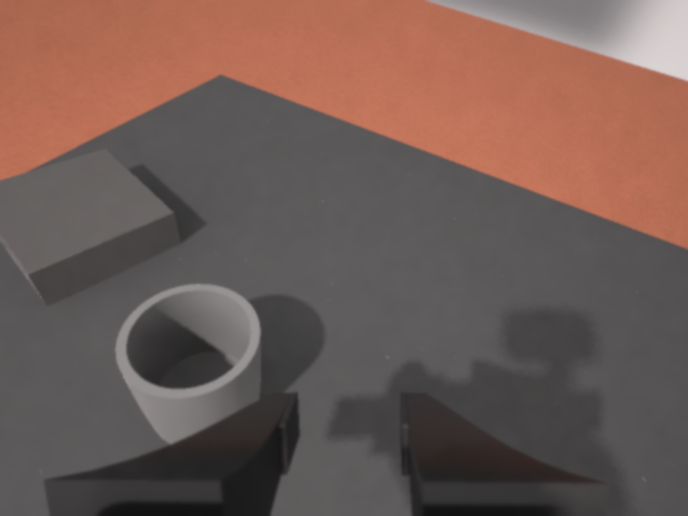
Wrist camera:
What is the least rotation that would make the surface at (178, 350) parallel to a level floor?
87 degrees
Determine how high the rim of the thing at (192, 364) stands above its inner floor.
55 mm
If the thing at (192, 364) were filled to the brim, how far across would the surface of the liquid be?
53 mm
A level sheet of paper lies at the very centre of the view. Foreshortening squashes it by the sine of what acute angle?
46 degrees
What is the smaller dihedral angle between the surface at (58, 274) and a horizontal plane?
90 degrees
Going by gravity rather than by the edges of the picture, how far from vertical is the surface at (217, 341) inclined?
3 degrees
